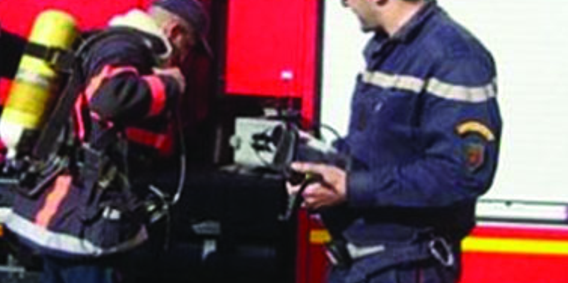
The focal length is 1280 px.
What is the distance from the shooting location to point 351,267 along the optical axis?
11.1 ft

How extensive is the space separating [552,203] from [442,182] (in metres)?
1.83

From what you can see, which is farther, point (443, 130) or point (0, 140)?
point (0, 140)

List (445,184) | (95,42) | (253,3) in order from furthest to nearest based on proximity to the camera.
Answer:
1. (253,3)
2. (95,42)
3. (445,184)

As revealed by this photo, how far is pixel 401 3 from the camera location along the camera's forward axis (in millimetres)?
3237

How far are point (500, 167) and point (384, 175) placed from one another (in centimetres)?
178

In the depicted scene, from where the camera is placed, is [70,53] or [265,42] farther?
[265,42]

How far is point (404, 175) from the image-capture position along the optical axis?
10.3 ft

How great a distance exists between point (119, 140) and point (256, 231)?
122 cm

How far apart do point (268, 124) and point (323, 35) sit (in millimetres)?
404

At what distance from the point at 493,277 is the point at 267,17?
4.27 ft

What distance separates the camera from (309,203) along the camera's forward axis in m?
3.30

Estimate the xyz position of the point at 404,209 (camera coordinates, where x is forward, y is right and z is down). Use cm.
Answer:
(327, 30, 17)

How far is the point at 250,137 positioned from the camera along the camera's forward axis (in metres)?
5.04

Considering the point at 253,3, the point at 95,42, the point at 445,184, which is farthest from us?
the point at 253,3

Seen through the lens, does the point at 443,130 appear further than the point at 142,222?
No

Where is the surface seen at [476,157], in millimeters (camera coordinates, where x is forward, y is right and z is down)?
(3110, 461, 37)

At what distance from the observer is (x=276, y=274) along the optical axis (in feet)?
16.8

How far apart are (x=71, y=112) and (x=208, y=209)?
1.24 m

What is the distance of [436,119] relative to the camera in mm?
3144

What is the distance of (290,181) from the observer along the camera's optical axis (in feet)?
11.5

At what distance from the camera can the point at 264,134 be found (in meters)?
4.67

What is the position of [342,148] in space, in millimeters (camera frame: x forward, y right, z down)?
(3401, 155, 18)
